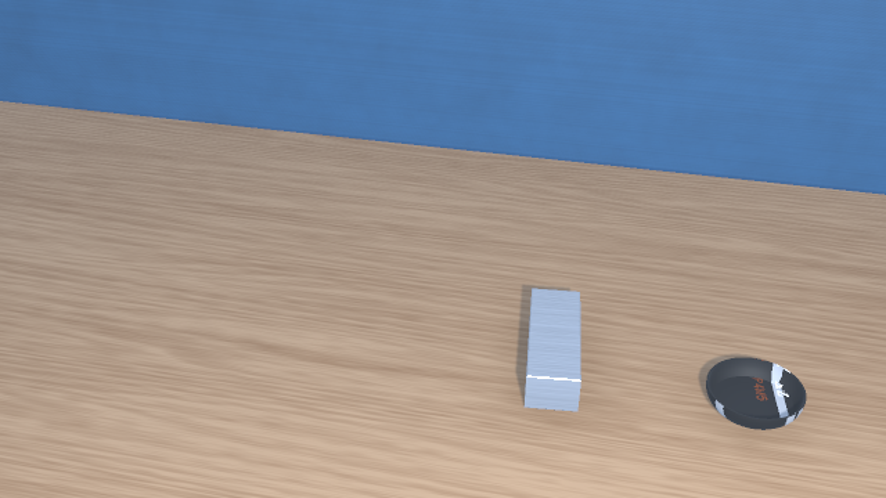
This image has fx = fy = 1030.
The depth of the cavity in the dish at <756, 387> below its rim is 1.3 centimetres.
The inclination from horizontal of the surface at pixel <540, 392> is 90 deg.
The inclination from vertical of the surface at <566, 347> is 90 deg.
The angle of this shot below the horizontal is 32 deg.
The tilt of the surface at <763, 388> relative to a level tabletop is 1 deg.
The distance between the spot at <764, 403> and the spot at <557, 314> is 15.7 centimetres.
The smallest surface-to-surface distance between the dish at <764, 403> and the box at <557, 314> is 8.7 centimetres.
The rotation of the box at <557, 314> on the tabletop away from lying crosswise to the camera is 84 deg.
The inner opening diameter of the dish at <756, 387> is 6.4 centimetres.
